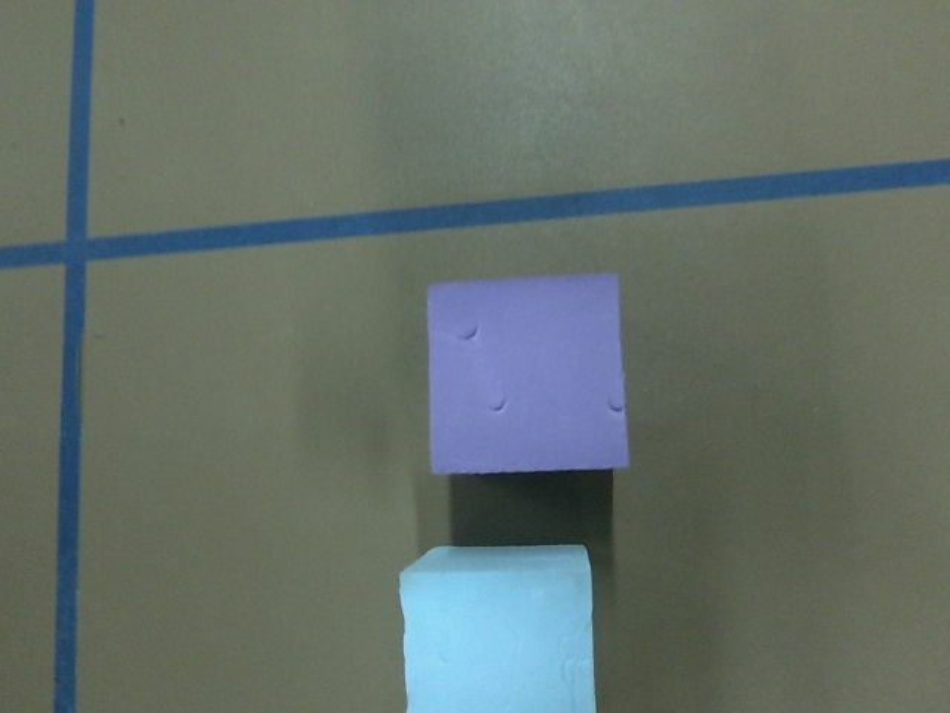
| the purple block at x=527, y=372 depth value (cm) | 21.3 |
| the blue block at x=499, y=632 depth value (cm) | 20.4 |
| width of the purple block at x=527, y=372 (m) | 0.060 |
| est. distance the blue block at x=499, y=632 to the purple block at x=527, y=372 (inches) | 3.1 |
